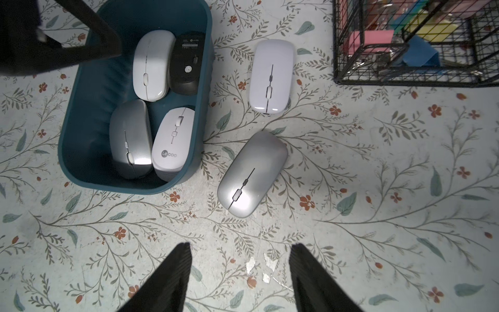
The silver mouse @ (252, 173) is located thirteen centimetres from the end effector's fingertips.
The white mouse @ (271, 75) is located twenty-one centimetres from the end effector's fingertips.
